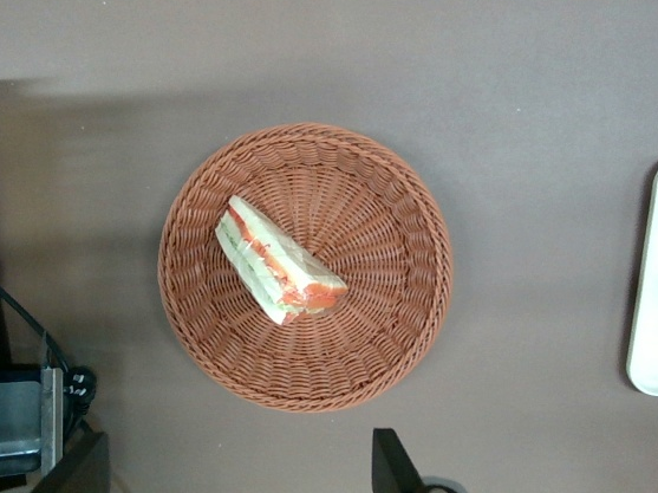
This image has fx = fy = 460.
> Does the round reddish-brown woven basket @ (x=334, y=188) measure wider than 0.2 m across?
yes
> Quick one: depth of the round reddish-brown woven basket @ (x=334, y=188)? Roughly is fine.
Its depth is about 48 cm.
